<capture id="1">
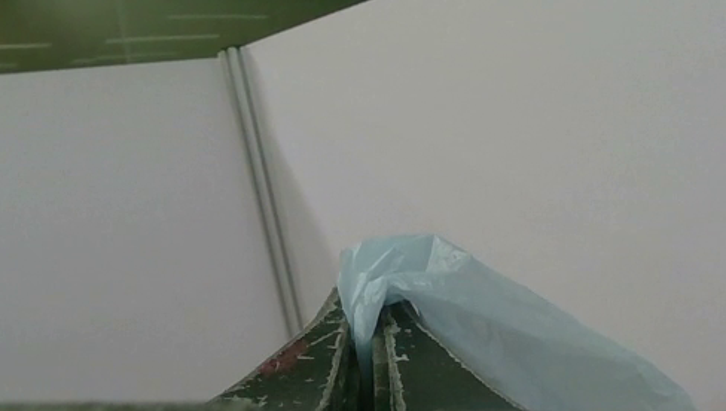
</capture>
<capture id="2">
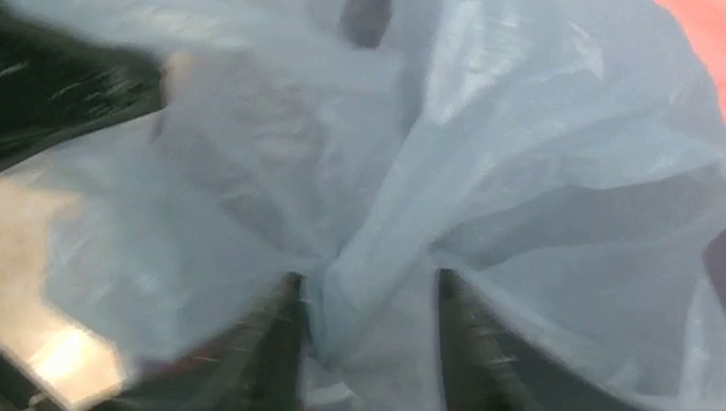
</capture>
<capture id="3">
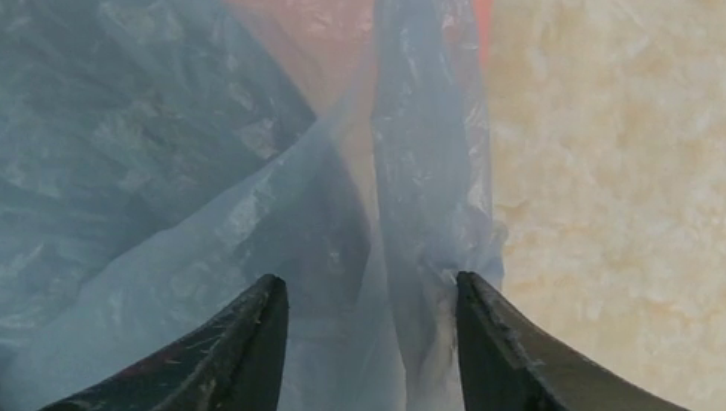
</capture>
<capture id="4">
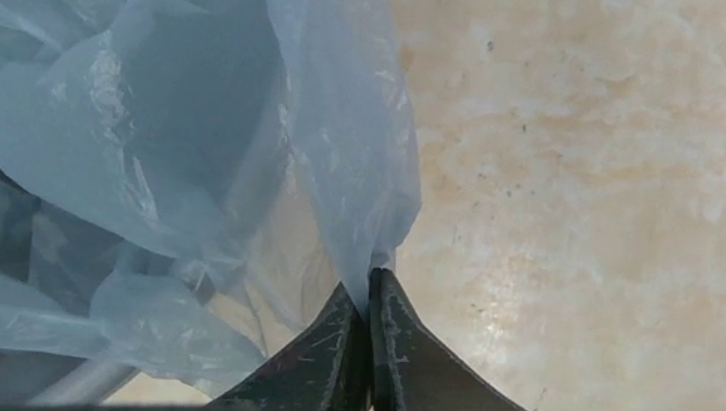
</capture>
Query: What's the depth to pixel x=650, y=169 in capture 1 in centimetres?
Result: 59.3
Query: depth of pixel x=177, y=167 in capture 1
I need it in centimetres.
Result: 96.4
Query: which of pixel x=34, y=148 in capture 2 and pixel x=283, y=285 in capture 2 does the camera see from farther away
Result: pixel x=34, y=148 in capture 2
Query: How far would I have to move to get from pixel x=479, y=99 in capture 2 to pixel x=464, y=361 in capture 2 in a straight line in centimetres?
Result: 7.2
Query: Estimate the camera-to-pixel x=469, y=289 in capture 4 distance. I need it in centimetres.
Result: 40.8
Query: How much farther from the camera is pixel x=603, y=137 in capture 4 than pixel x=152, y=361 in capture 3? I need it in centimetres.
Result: 31.2
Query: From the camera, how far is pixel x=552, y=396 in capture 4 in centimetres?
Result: 40.8
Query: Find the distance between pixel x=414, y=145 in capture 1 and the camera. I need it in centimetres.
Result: 79.0
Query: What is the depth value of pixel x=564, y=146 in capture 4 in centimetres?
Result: 40.6
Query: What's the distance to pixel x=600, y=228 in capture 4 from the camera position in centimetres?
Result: 40.6
